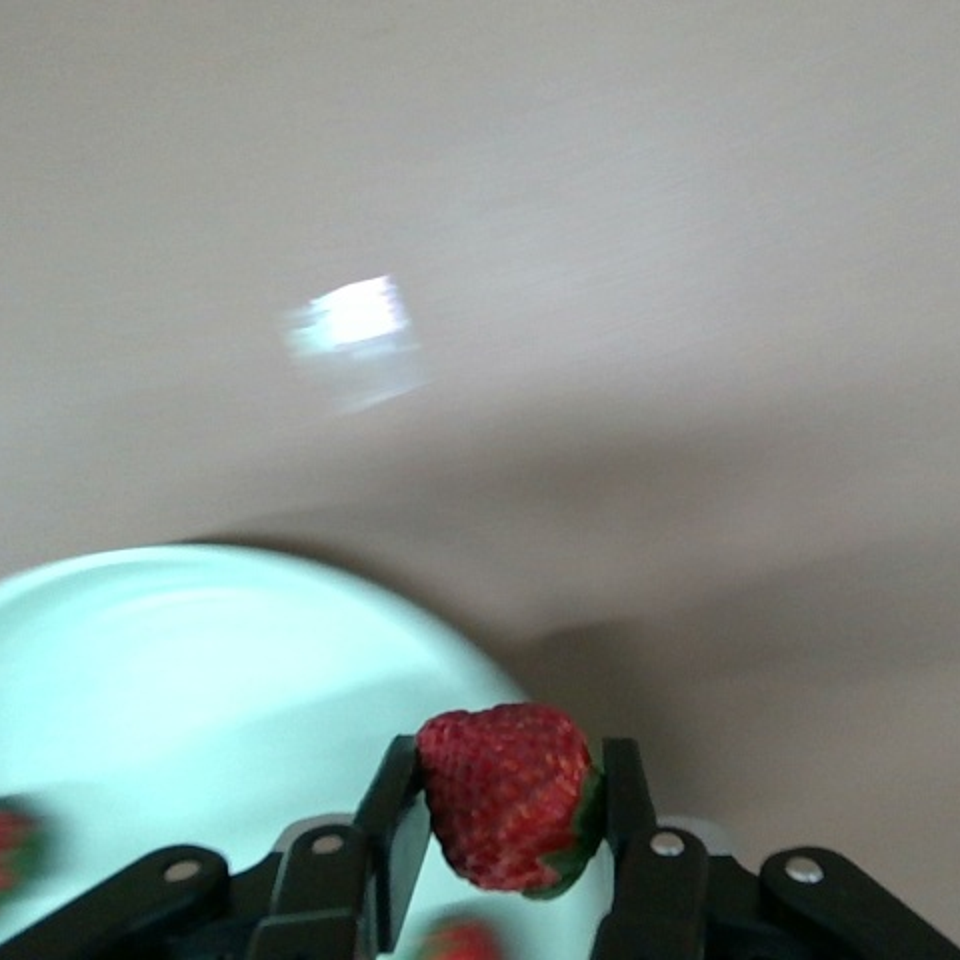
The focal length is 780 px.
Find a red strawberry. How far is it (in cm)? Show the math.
Location: (509, 775)
Opposite edges: (499, 707), (534, 897)
Size in pixels = √((534 − 499)² + (897 − 707)²) = 193 px
True size ≈ 3.3 cm
Distance = focal length × true size / size in pixels = 780 × 3.3 / 193 = 13.3 cm
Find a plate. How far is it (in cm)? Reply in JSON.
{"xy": [171, 695], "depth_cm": 21.3}
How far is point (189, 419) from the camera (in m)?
0.21
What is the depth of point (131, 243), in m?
0.20
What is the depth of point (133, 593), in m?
0.20
